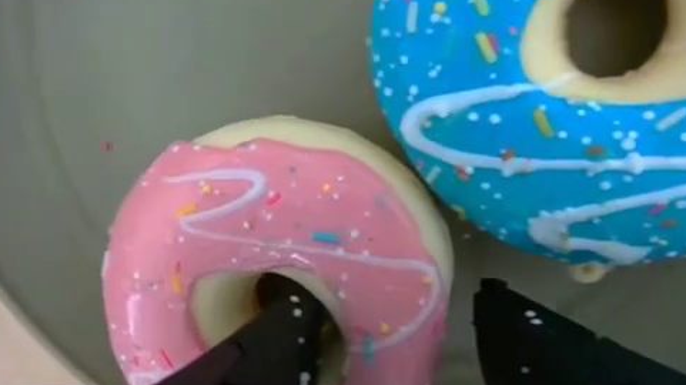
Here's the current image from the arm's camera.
Q: Suppose the blue donut at (625, 174) is centered in the frame; which way should the camera turn to center the pink donut at (295, 203) instead, right or left?
A: Left.
Q: Which half of the photo should I crop off to remove the part of the grey plate at (67, 56), right or left?
A: Left.
Q: For an arm entering from the right edge of the camera's view, which of the pink donut at (295, 203) or the blue donut at (625, 174) is first in line?
A: The blue donut.
Q: When the grey plate at (67, 56) is dragged toward the photo's centre, which side of it leads, left or right?
A: Right.
